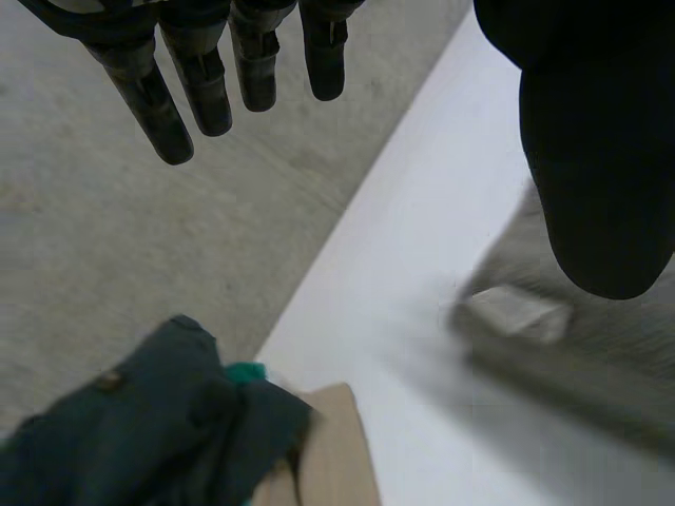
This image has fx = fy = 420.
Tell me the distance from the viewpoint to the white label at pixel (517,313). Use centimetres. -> 25.0 centimetres
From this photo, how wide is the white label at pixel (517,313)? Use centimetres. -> 3.0 centimetres
